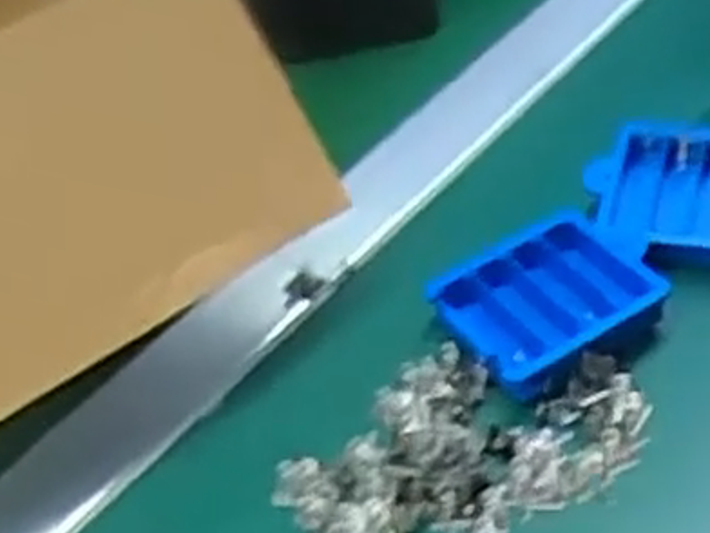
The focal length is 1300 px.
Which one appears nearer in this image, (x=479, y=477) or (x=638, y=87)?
(x=479, y=477)

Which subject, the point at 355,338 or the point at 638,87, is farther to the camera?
the point at 638,87

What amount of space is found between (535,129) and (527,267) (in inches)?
3.15

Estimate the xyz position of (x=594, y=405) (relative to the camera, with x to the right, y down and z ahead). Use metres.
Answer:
(0.082, 0.048, 0.440)

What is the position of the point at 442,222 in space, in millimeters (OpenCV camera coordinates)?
(36, -18, 535)

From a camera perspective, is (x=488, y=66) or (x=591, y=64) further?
(x=488, y=66)

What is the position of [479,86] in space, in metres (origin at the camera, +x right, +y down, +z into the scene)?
(0.060, -0.087, 0.625)

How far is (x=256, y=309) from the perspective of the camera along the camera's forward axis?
0.522m

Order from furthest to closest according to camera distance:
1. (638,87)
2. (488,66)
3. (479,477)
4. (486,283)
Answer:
1. (488,66)
2. (638,87)
3. (486,283)
4. (479,477)

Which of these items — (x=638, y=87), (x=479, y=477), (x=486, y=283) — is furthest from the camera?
(x=638, y=87)

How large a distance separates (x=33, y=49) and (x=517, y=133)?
210mm

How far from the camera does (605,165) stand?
20.28 inches

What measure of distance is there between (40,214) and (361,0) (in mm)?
247

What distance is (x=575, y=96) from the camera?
0.553 meters

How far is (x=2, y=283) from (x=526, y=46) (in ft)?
0.988

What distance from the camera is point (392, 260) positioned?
1.729 feet

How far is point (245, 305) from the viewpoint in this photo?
0.522 m

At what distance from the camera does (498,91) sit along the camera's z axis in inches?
24.81

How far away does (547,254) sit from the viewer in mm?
497

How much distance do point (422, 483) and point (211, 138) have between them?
0.137 m

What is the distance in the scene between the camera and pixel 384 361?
48.0cm

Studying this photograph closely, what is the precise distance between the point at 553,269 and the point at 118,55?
17.6 cm

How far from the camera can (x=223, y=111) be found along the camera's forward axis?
1.498ft
